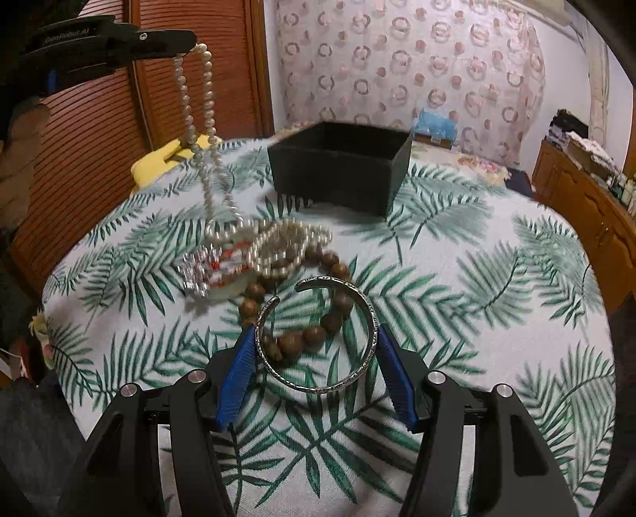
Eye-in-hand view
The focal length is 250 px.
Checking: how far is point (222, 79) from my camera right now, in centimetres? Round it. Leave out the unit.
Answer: 86
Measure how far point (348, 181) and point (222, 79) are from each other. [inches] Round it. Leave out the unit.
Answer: 46
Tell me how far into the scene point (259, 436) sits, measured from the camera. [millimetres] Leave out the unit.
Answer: 103
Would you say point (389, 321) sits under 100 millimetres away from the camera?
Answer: No
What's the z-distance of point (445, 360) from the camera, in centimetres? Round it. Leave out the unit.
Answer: 12
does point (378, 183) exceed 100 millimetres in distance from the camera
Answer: Yes
